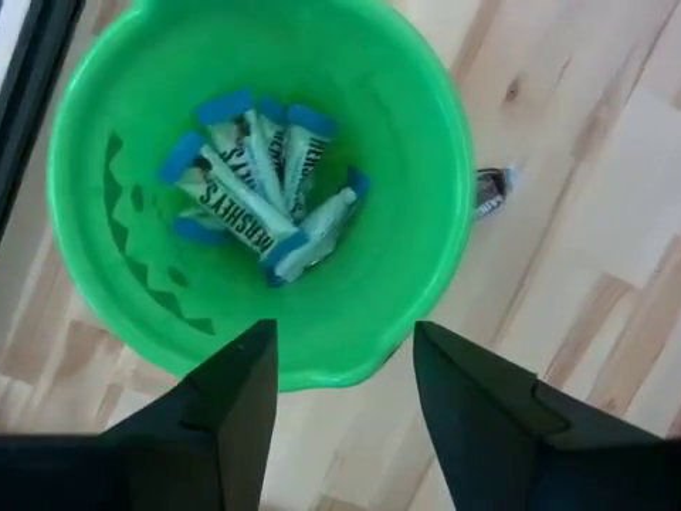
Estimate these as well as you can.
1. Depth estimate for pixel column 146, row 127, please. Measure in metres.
0.217 m
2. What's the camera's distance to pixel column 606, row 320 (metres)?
0.376 m
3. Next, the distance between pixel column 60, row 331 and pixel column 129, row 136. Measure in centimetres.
16.8 cm
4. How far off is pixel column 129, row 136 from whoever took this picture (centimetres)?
20.4 cm
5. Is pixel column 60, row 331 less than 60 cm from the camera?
yep
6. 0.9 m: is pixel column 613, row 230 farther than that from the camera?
nope
